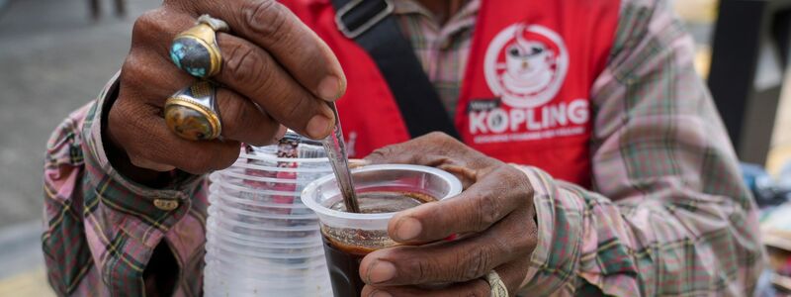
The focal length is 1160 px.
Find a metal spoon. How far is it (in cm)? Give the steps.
Pixel: (340, 163)
Endpoints: (327, 104), (352, 212)
Apparent size = √((352 - 327)² + (212 - 104)²) = 111 px
Physical size ≈ 5.3 cm
Depth = focal length × physical size / apparent size = 1160 × 5.3 / 111 = 55.4 cm
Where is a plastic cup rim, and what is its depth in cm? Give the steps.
Pixel: (367, 168)
Endpoints: (304, 202), (454, 176)
Apparent size = √((454 - 304)² + (202 - 176)²) = 152 px
Physical size ≈ 7.4 cm
Depth = focal length × physical size / apparent size = 1160 × 7.4 / 152 = 56.5 cm
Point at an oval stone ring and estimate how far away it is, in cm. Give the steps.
Pixel: (199, 48)
Endpoints: (188, 72), (213, 18)
Apparent size = √((213 - 188)² + (72 - 18)²) = 60 px
Physical size ≈ 2.6 cm
Depth = focal length × physical size / apparent size = 1160 × 2.6 / 60 = 50.3 cm
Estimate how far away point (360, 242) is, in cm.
54.5
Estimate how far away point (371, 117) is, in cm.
79.5
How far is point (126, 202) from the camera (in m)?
0.643
